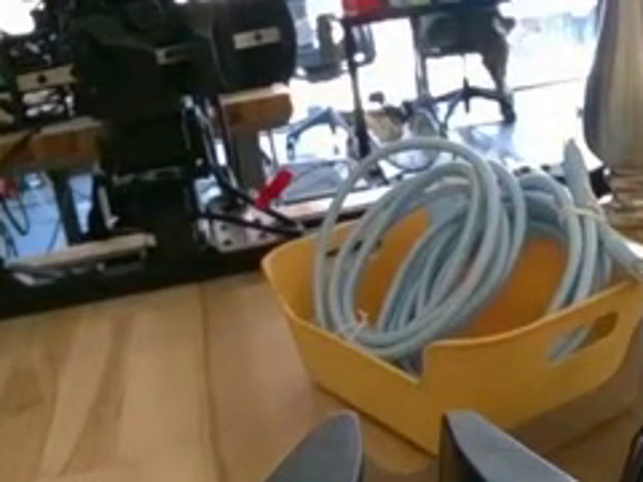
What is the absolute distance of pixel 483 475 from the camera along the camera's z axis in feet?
0.291

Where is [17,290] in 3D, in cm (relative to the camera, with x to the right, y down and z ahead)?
(-25.3, 4.2, 73.1)

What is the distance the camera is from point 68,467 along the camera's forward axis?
0.477 m

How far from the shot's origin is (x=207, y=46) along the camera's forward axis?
570mm

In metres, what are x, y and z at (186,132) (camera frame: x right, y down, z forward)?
(-0.107, -0.085, 0.706)

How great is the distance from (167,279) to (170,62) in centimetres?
23.3

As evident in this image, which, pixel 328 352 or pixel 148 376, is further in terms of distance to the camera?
pixel 148 376

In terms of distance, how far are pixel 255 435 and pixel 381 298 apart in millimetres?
122

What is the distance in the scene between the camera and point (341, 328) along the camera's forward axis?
19.17 inches

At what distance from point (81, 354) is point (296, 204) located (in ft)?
0.905

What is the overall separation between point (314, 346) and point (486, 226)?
0.122 metres

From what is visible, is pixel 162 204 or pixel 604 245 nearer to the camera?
pixel 604 245

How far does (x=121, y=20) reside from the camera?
0.585 meters

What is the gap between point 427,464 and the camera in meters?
0.421

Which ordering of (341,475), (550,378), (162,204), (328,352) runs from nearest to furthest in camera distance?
1. (341,475)
2. (550,378)
3. (328,352)
4. (162,204)

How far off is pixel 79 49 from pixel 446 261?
264mm

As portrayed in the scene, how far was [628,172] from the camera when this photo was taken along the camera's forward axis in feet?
1.615

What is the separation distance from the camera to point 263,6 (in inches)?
23.49

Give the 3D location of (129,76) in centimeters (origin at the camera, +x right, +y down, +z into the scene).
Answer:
(-12.2, -10.4, 57.1)

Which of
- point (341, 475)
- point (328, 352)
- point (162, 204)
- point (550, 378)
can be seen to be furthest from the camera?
point (162, 204)

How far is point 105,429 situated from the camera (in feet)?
1.695

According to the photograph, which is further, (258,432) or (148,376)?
(148,376)

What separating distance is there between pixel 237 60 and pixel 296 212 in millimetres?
236
